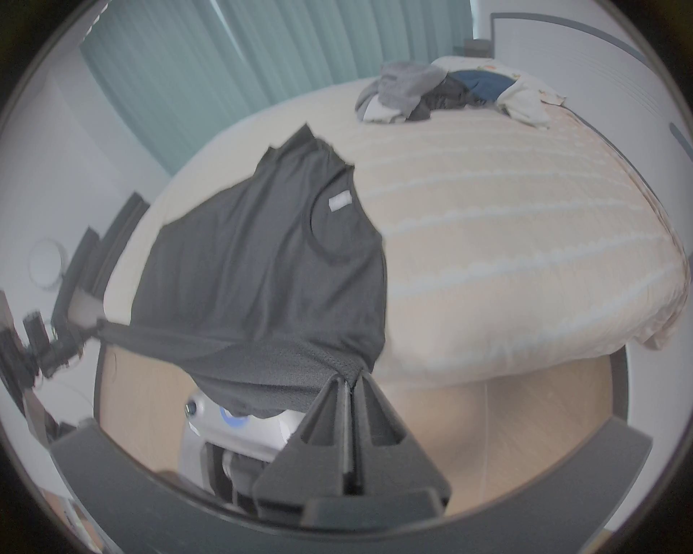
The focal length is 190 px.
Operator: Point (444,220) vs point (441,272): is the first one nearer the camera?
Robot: no
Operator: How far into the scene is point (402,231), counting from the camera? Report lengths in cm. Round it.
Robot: 21 cm
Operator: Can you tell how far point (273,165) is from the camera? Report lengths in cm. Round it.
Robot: 35 cm
